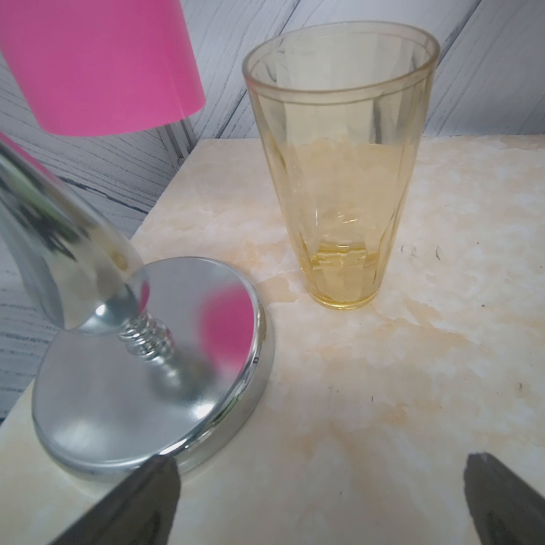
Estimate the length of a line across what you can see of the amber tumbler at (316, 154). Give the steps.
True size ≈ 6.9 cm
Endpoints: (262, 143), (410, 175)
Size in the image = √((410 - 262)² + (175 - 143)²) = 151 px
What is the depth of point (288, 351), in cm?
19.5
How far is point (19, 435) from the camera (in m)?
0.173
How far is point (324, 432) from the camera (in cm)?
16.7
